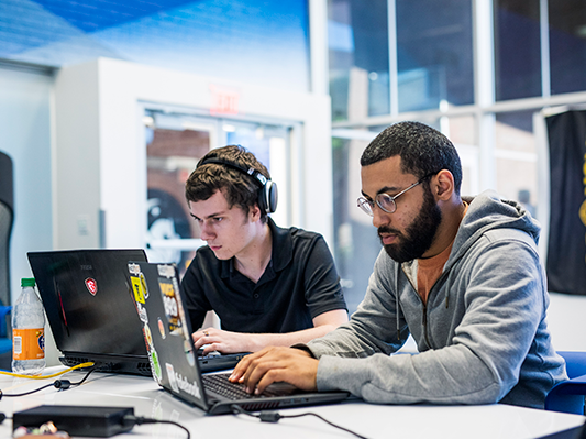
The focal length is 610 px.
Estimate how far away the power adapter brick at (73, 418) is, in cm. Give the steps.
Opposite edges: (12, 419), (133, 422)
Actual span ~ 19.8 cm
Span in the image = sqrt((133 - 12)**2 + (422 - 419)**2) = 121 px
Depth = focal length * actual span / span in the image = 610 * 19.8 / 121 = 99.8 cm
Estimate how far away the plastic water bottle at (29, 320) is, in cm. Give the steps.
Opposite edges: (29, 277), (29, 374)
Actual span ~ 25.1 cm
Span in the image = 374 - 277 = 97 px
Depth = focal length * actual span / span in the image = 610 * 25.1 / 97 = 157.8 cm
